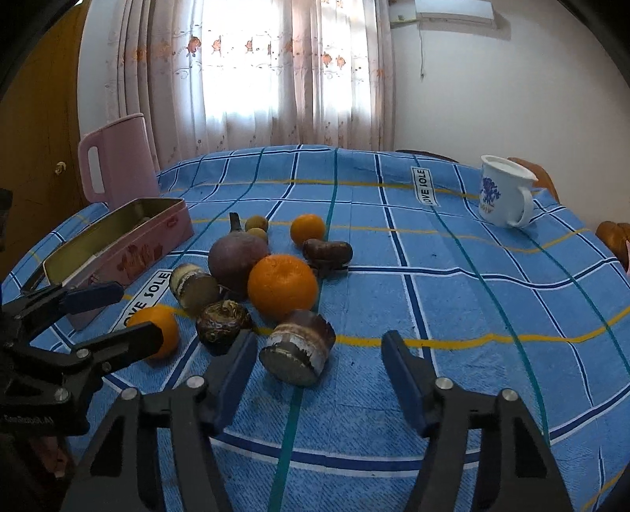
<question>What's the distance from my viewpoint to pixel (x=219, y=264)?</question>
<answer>167 mm</answer>
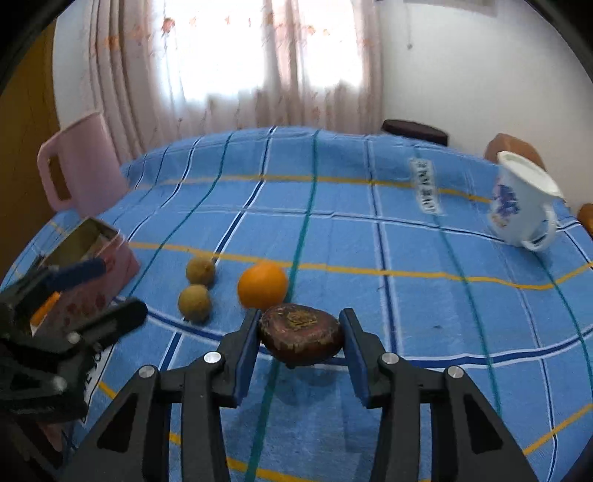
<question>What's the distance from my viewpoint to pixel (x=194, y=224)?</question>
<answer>252 mm</answer>
